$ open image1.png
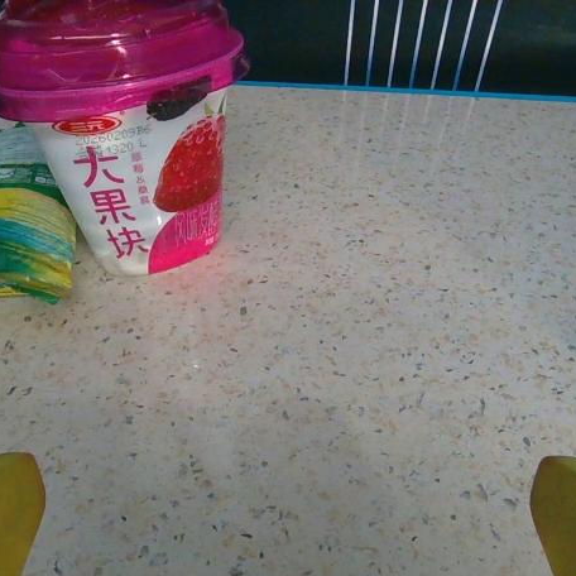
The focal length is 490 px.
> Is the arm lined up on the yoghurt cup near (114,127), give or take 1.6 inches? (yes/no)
No
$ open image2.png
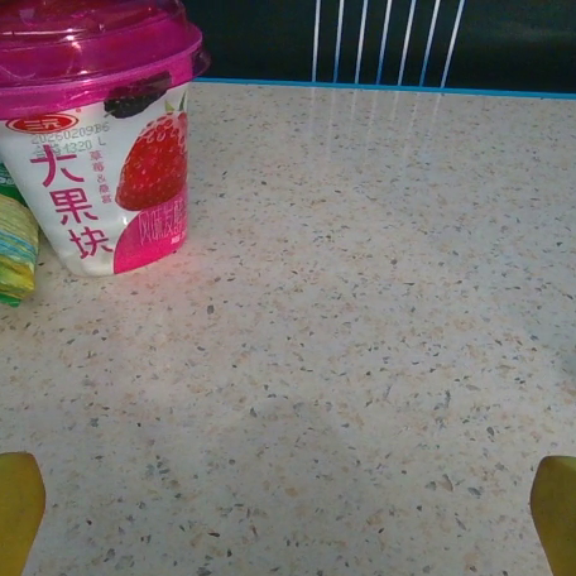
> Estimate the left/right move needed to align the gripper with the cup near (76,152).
3.1 inches to the left
